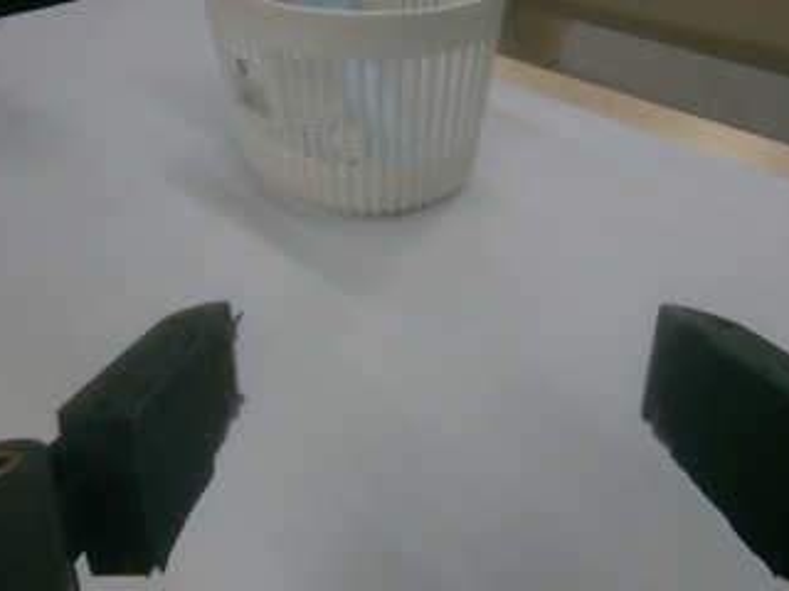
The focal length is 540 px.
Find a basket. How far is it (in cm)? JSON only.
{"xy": [356, 104], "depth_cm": 24.1}
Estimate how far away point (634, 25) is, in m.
1.590
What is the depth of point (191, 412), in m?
0.077
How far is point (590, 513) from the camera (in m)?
0.175
